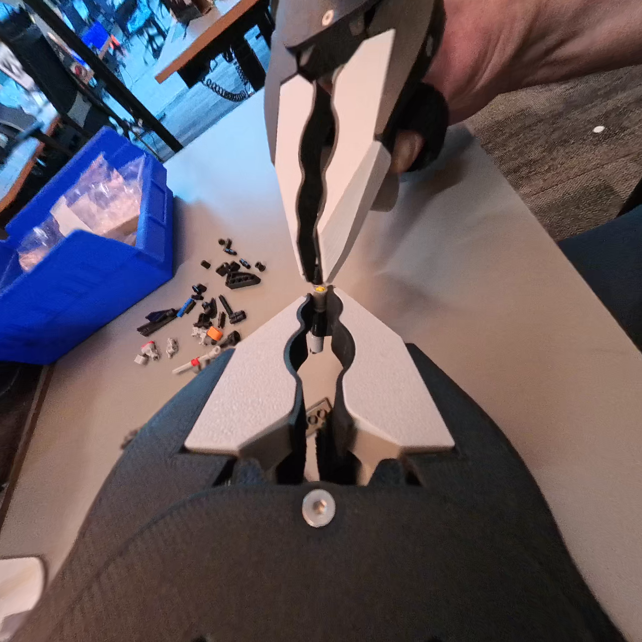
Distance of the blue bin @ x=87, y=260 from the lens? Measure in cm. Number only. 27.5
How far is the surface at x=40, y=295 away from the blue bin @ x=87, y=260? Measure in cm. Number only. 7.6
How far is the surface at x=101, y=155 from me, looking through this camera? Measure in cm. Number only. 36.2
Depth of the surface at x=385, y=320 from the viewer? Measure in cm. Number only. 18.8
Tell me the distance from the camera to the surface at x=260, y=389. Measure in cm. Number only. 7.8
